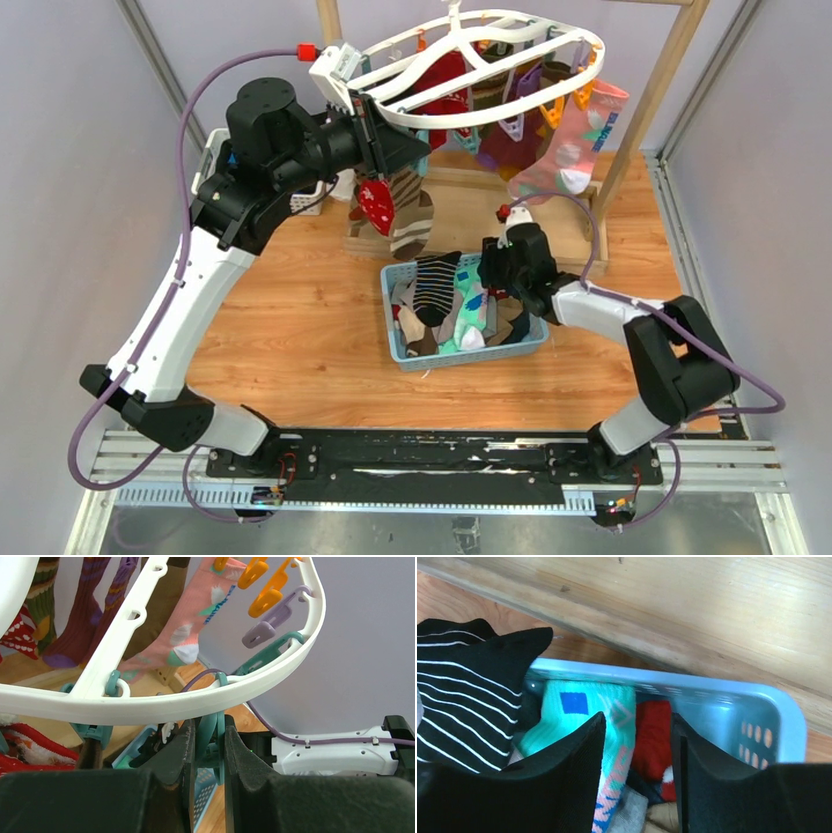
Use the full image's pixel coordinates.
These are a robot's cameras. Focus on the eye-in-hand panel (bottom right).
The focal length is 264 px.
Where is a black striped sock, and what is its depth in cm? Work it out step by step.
Position in the image: (459, 693)
Edge pixels: (456, 764), (474, 620)
Size in pixels = sqrt((474 - 456)**2 + (764 - 620)**2) = 145 px
Actual size ~ 9.1 cm
Distance from the camera = focal length * actual size / size in pixels = 264 * 9.1 / 145 = 16.6 cm
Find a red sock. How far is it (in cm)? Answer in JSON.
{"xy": [652, 735], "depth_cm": 18.0}
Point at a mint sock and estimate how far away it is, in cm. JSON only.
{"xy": [576, 710], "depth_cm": 17.8}
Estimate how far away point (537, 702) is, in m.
0.19
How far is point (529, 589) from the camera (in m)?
0.17
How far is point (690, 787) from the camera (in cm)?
7.2
